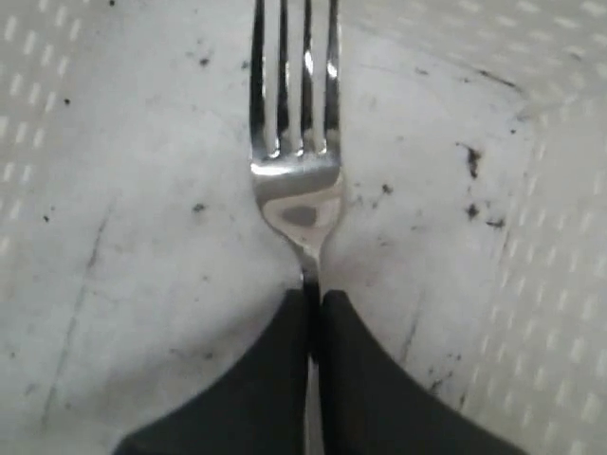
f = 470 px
Question: How far off is the spot at (337, 192) from whoever took this picture? Report lengths in cm.
Answer: Somewhere near 12.9 cm.

Question: Give the 3D distance separating the spot at (214, 136) and the spot at (194, 380). Report lengths in cm.
Answer: Around 7.0 cm.

Question: Is the spot at (295, 203) or is the spot at (290, 337) the farther one from the camera?
Answer: The spot at (295, 203) is the farther one.

Question: Depth of the spot at (367, 181) from the viewer? Report lengths in cm.
Answer: Depth: 13.4 cm.

